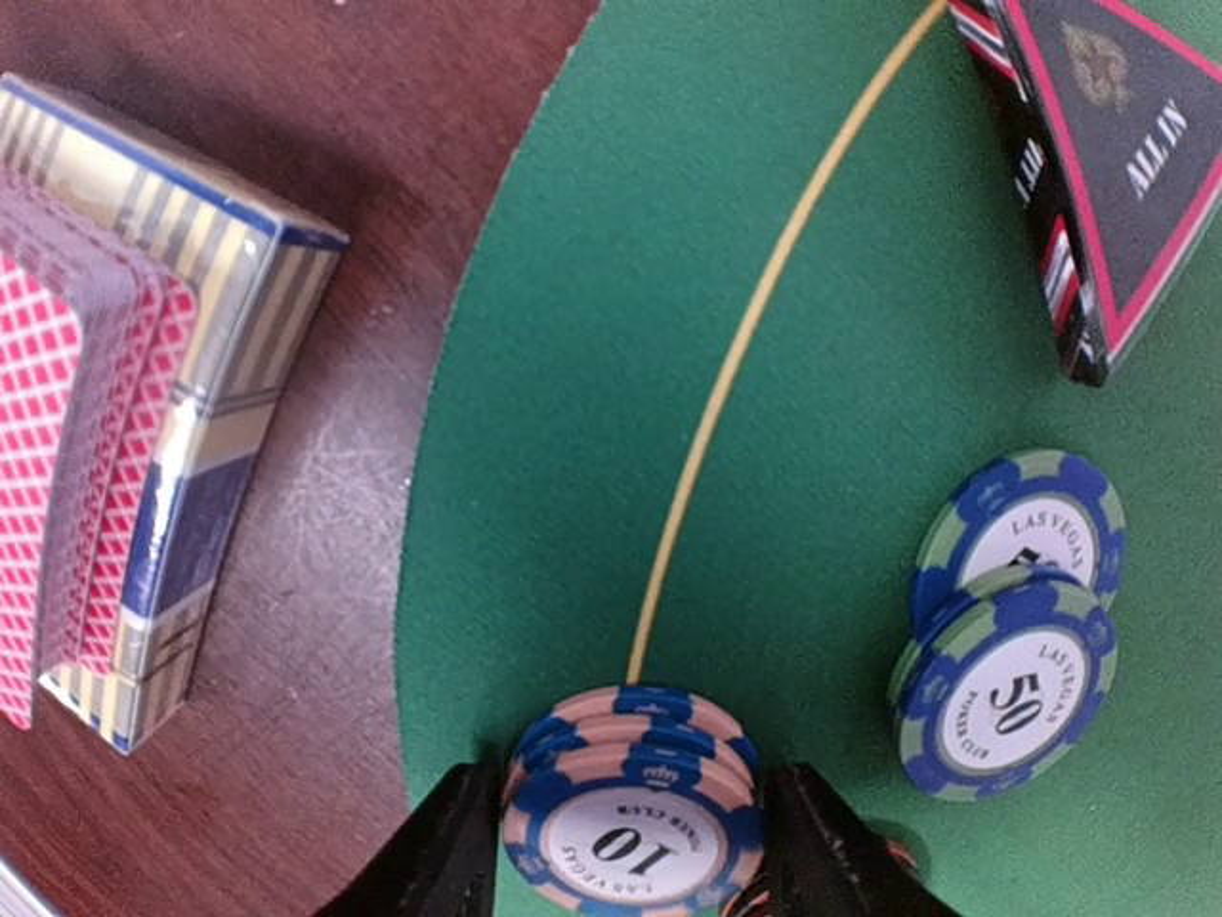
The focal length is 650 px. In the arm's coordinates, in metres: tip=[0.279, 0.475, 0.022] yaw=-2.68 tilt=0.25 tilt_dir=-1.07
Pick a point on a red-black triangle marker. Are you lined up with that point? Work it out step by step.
Red-black triangle marker: pixel (1110, 104)
Going straight down, the gripper lands at: (631, 801)
Offset right in the image ≈ 0.069 m
Offset up in the image ≈ 0.104 m
Image right, in the arm's axes = (cos(yaw), sin(yaw)) = (cos(-2.68), sin(-2.68)) = (-0.895, -0.445)
Image up, in the arm's axes = (-sin(yaw), cos(yaw)) = (0.445, -0.895)
Move = offset right × image right + offset up × image up = 0.069 × (-0.895, -0.445) + 0.104 × (0.445, -0.895) = (-0.015, -0.124) m
Goal = tip + move = (0.279, 0.475) + (-0.015, -0.124) = (0.264, 0.351) m
Length of the move = √((-0.015)² + (-0.124)²) = 0.125 m
Lined up (within 0.02 m)? 0.125 ≥ 0.02, so no
